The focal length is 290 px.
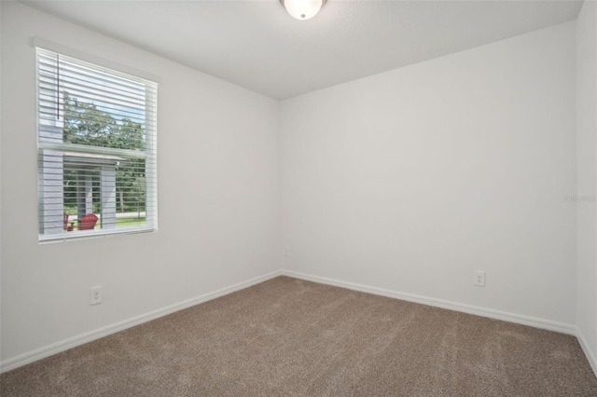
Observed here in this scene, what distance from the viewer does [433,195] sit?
285cm

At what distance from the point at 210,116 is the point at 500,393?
126 inches

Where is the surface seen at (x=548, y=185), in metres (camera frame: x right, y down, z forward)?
(1.97, -0.10, 2.31)

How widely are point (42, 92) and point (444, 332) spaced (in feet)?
11.3

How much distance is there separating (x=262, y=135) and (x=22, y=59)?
2295mm

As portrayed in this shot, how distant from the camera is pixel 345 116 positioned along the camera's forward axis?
3.41 m

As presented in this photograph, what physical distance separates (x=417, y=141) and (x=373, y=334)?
72.8 inches

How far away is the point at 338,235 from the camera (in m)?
3.53

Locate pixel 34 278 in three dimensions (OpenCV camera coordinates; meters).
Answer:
(-1.79, 0.54, 1.99)

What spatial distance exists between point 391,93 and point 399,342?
2358 mm

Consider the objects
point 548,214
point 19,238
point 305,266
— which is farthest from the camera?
point 305,266

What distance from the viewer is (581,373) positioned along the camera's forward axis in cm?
178

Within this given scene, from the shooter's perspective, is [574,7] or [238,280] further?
[238,280]

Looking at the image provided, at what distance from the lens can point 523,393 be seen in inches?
63.4

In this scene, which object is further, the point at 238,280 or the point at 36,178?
the point at 238,280

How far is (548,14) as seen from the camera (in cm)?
211

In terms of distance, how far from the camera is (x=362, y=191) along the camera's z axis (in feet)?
10.9

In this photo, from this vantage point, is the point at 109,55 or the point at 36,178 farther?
the point at 109,55

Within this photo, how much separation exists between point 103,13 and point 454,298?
3.66 metres

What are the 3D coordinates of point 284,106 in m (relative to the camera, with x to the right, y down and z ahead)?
(-0.18, -1.24, 3.98)

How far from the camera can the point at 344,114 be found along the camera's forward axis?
11.2ft

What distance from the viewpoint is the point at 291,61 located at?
282 cm

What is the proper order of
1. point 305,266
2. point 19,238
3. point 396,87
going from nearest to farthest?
point 19,238 → point 396,87 → point 305,266
